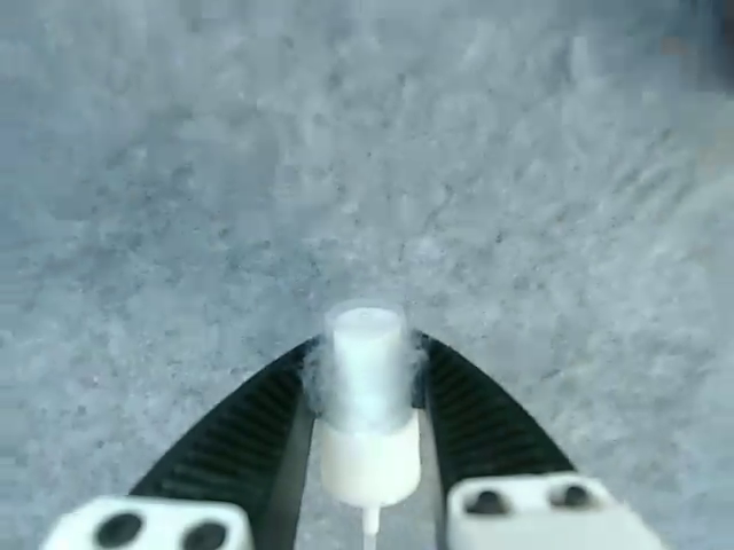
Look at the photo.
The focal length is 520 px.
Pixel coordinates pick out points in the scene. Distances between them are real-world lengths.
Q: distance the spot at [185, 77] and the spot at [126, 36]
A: 1.4 centimetres
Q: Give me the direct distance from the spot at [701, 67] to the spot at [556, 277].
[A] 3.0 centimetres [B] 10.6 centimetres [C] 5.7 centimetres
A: C
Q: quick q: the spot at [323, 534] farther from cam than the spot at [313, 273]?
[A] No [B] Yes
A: B
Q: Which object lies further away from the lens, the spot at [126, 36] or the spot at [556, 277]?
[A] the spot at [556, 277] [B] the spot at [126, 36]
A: A
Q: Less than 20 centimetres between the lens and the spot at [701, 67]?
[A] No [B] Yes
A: B
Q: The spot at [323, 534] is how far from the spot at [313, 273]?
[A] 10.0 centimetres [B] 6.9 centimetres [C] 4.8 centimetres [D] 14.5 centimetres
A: A
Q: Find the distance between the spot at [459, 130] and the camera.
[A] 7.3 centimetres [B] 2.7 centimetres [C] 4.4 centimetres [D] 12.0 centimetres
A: D
